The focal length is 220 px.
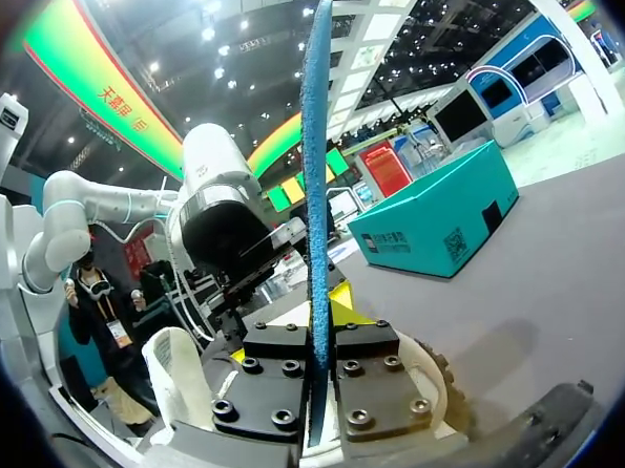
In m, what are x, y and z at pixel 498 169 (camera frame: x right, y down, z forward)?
(0.380, -0.127, 0.323)

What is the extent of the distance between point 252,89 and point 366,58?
12.170ft

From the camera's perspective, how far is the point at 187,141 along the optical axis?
0.30 m

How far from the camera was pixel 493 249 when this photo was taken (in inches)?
10.59

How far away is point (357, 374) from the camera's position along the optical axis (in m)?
0.06

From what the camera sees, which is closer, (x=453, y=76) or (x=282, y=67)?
(x=282, y=67)

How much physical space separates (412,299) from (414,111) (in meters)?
9.38

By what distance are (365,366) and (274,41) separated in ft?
20.96

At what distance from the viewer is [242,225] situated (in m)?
0.18

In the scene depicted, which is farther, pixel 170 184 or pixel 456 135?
pixel 170 184

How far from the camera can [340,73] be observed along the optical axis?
18.937ft

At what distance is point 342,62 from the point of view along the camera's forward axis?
5265mm

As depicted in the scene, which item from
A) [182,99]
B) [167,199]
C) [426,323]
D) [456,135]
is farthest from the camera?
[456,135]

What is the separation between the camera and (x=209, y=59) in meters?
3.73

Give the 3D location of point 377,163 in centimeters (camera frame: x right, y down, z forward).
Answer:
(229.1, -249.5, 735.0)

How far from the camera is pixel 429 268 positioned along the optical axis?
13.36 inches

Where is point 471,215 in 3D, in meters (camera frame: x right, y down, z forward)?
(0.263, -0.027, 0.302)

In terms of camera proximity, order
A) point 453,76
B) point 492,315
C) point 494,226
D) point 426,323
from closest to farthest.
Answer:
point 492,315, point 426,323, point 494,226, point 453,76

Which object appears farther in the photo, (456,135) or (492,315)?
(456,135)

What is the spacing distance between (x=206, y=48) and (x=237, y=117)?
8.770 feet

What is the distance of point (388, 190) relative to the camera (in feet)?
23.88

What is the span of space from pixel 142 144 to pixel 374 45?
7606 mm

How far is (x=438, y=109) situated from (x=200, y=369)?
802.8 cm
